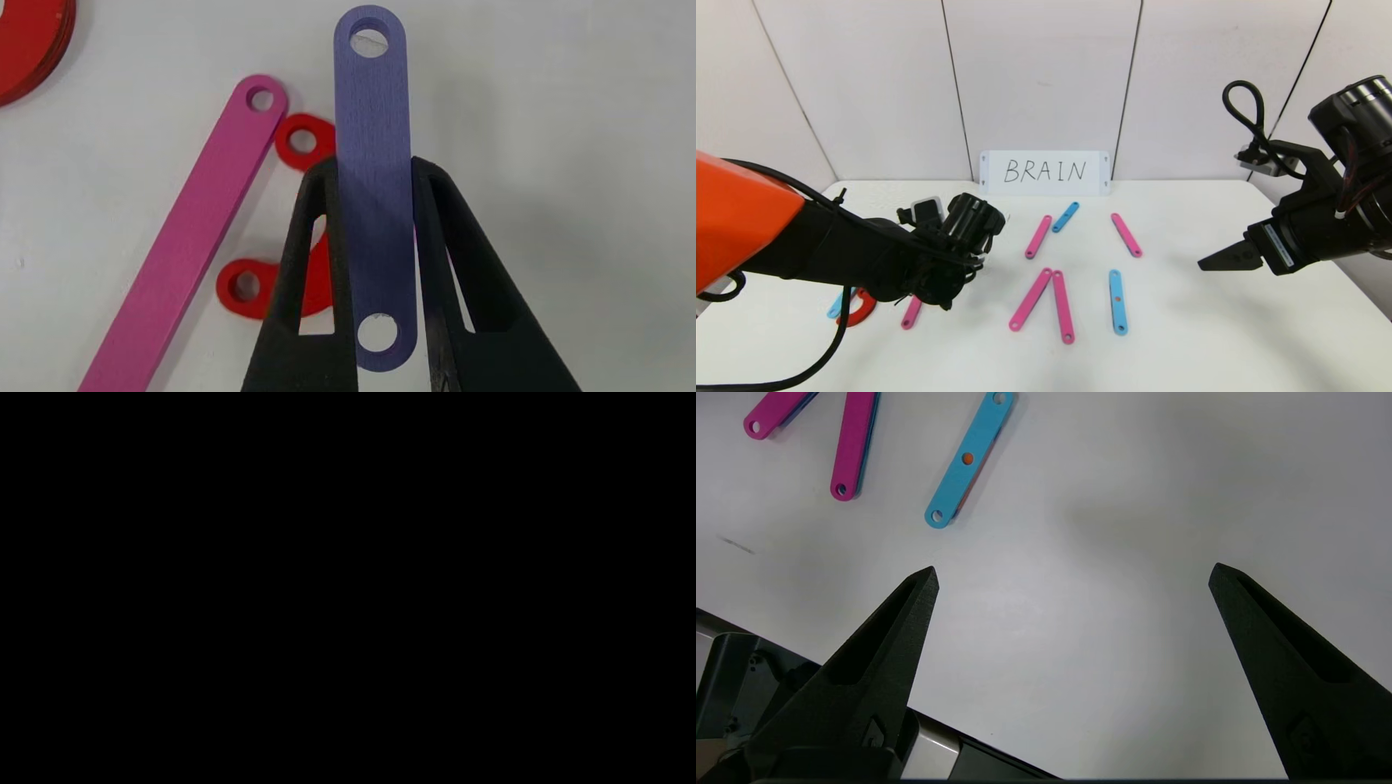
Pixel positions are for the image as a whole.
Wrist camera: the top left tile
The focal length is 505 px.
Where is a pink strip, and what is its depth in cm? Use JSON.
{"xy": [182, 254], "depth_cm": 16.3}
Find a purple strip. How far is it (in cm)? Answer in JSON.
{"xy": [371, 153], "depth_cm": 12.0}
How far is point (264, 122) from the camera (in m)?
0.169
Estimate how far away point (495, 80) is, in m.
0.179
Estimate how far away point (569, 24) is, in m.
0.182
